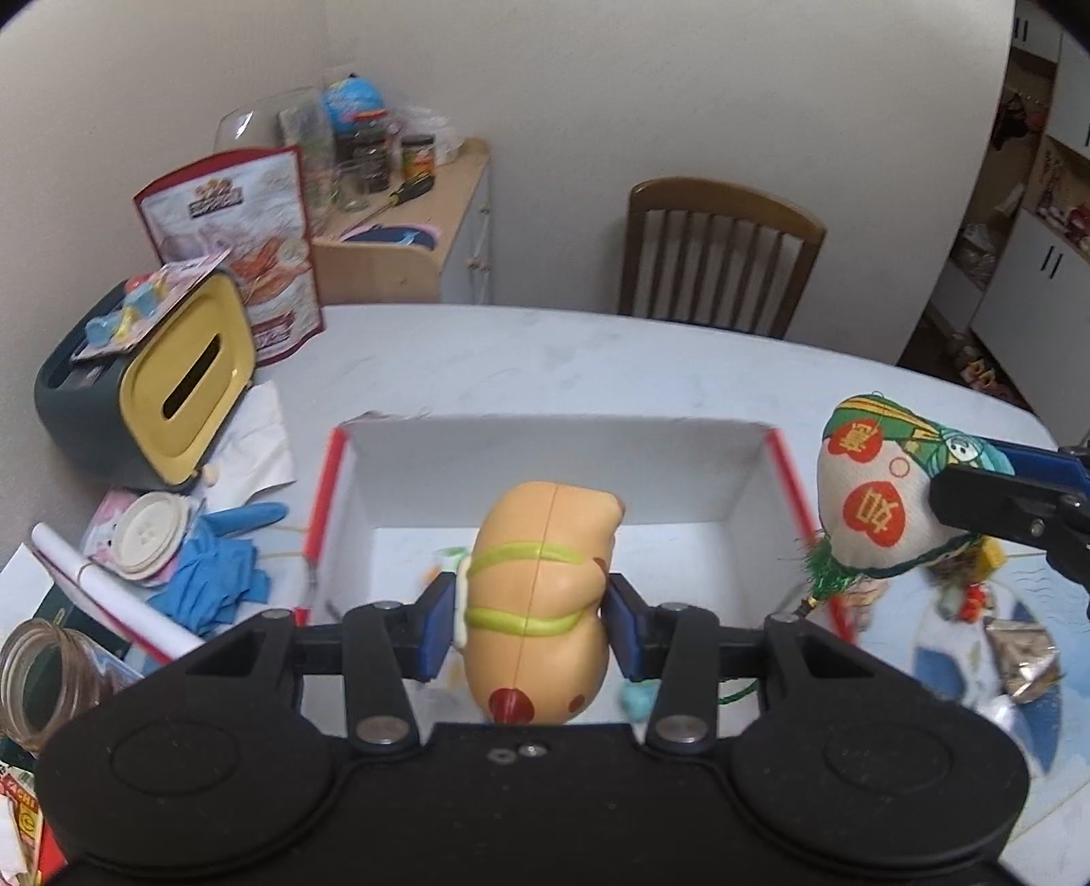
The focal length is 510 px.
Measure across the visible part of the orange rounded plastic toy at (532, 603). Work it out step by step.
True size ≈ 3.8 cm
Opposite edges: (462, 596), (597, 610)
Size in pixels = √((597 − 462)² + (610 − 596)²) = 136 px
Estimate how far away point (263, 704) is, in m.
0.059
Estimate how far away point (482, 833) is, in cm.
4.2
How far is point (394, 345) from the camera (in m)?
0.511
